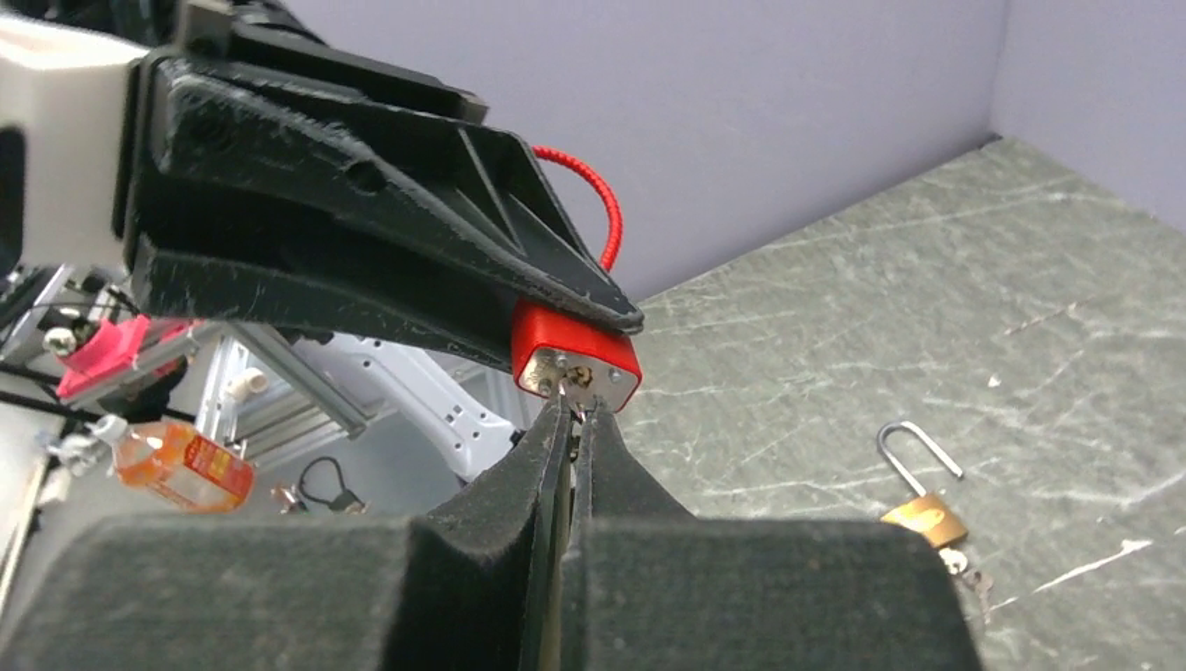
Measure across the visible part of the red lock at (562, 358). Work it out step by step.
True size ≈ 3.7 cm
Edges: (512, 340), (638, 386)
Apparent size = √((638 - 512)² + (386 - 340)²) = 134 px
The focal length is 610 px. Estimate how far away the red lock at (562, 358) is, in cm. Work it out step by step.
Distance from the camera = focal length × true size / apparent size = 610 × 3.7 / 134 = 16.8 cm
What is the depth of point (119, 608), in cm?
3.0
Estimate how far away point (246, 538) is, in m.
0.032
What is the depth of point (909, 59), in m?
0.756
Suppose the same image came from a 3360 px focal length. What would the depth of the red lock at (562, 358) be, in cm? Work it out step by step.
Distance from the camera = focal length × true size / apparent size = 3360 × 3.7 / 134 = 92.8 cm
